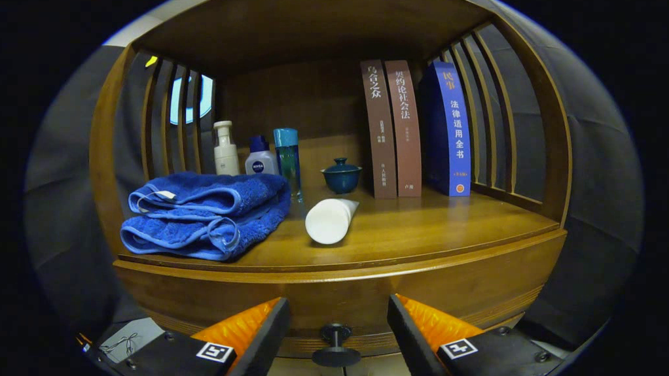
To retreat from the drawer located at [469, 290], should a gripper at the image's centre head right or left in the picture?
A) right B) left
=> B)
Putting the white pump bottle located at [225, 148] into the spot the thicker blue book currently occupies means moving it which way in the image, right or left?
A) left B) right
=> B)
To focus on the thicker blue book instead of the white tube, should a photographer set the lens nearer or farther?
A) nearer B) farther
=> B)
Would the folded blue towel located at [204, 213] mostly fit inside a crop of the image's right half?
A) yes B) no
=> B)
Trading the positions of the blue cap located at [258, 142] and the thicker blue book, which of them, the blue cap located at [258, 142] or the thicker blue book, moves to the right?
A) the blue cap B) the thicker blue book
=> A)
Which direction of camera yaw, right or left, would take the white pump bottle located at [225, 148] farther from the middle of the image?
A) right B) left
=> A)
